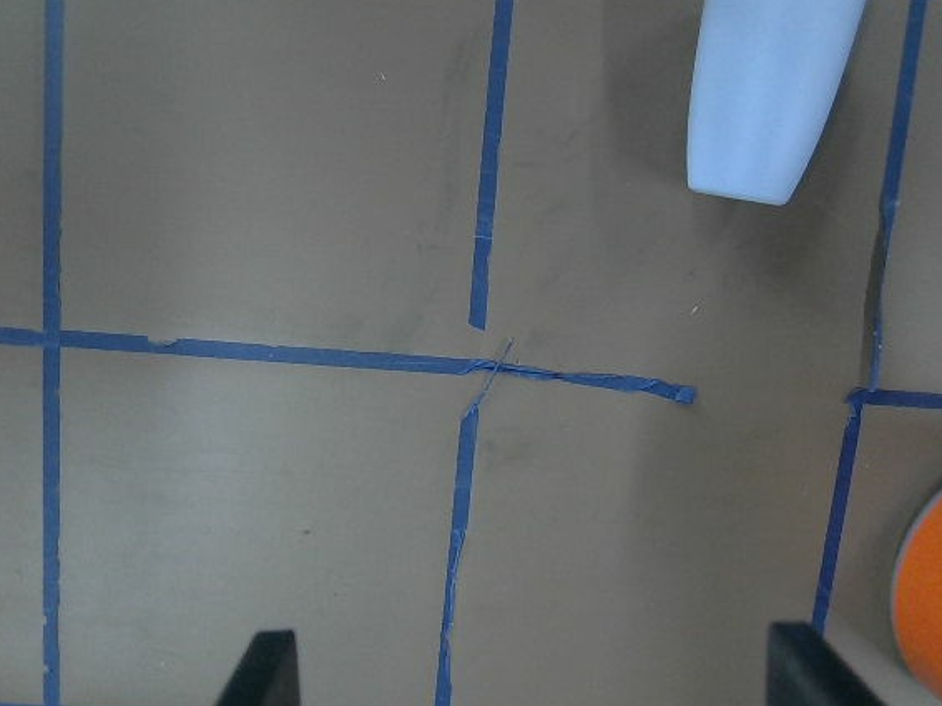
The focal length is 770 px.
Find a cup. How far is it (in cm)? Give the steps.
Position in the image: (770, 80)
Edge pixels: (692, 70), (836, 97)
Size in the image = √((836 − 692)² + (97 − 70)²) = 147 px
True size ≈ 7.2 cm
Distance = focal length × true size / size in the image = 770 × 7.2 / 147 = 37.7 cm
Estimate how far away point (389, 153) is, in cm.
43.6
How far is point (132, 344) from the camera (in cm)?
44.6
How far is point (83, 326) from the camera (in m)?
0.443
